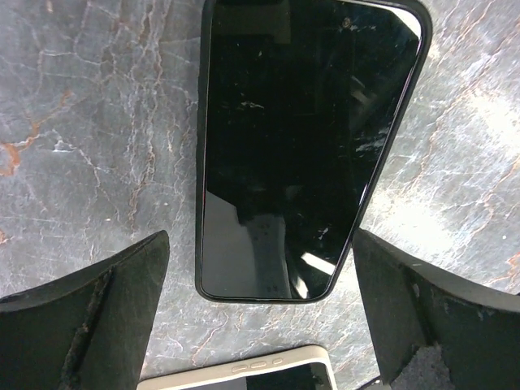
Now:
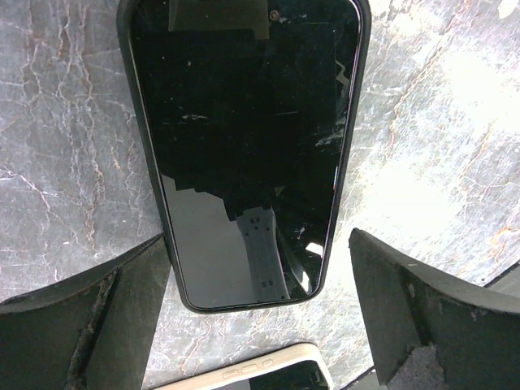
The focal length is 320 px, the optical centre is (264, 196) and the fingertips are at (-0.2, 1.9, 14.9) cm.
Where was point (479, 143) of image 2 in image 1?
[512, 162]
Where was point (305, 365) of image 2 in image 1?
[313, 367]
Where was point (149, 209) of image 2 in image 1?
[192, 194]
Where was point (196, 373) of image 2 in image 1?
[205, 365]
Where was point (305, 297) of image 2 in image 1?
[317, 298]
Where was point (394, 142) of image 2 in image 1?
[431, 153]
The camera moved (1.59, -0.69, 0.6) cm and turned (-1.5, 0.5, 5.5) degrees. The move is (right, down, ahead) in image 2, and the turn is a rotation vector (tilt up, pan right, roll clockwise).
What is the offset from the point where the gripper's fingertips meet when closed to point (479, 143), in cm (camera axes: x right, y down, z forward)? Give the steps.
Same point in image 1: (512, 162)
Lens distortion: small
Without the rotation = (512, 162) rotated by (1.5, -0.5, -5.5) degrees = (504, 130)
Parallax in x = 504 - 479 = 25 px
Pixels from centre = 504 - 264 = 240 px
Depth = (focal length · move right - pixels from centre · move ahead) / parallax = (320 · 1.59 - 240 · 0.6) / 25 = (508.8 - 144) / 25 = 364.8 / 25 = 14.6 cm
Right of the camera ≈ 10.0 cm
Down from the camera ≈ -2.4 cm
From the fingertips = (right, down, depth) - fingertips = (10.0, -2.4, 14.6) - (-0.2, 1.9, 14.9) = (10.2, -4.3, -0.3) cm
Would closing now pinch that exact spot? no
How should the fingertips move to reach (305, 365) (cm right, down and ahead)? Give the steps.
Same point in image 1: (313, 367)
Lens distortion: small
Without the rotation = (313, 367) rotated by (1.5, -0.5, -5.5) degrees = (325, 351)
Parallax in x = 325 - 305 = 20 px
Pixels from centre = 325 - 264 = 61 px
Depth = (focal length · move right - pixels from centre · move ahead) / parallax = (320 · 1.59 - 61 · 0.6) / 20 = (508.8 - 36.6) / 20 = 472.2 / 20 = 23.6 cm
Right of the camera = (x - centre x) · depth / focal length = (305 - 264) · 23.6 / 320 = 3.0 cm
Down from the camera = (y - centre y) · depth / focal length = (365 - 196) · 23.6 / 320 = 12.5 cm
From the fingertips = (right, down, depth) - fingertips = (3.0, 12.5, 23.6) - (-0.2, 1.9, 14.9) = (3.2, 10.6, 8.7) cm
Would closing now pinch that exact spot? no
